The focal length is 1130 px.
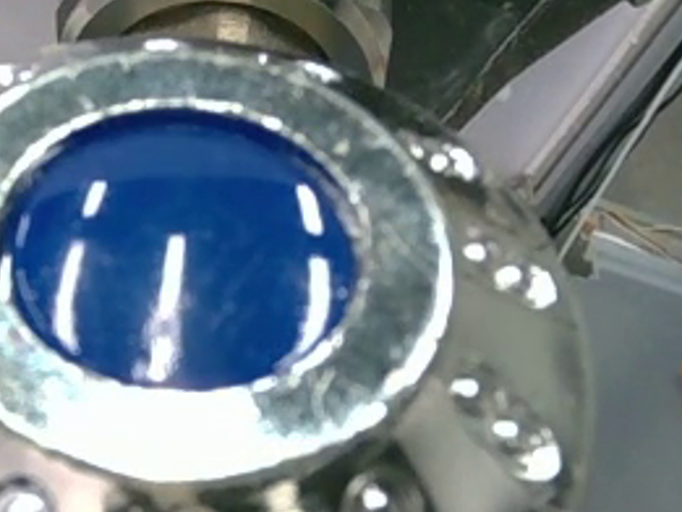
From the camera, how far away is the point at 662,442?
0.78 m

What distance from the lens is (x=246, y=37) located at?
0.406 feet

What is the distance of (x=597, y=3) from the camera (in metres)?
0.18

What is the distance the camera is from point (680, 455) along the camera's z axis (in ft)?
2.56

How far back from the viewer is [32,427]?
0.06m

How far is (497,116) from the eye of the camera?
82.9 cm

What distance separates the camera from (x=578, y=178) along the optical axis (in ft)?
2.72

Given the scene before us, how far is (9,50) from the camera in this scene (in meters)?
0.77
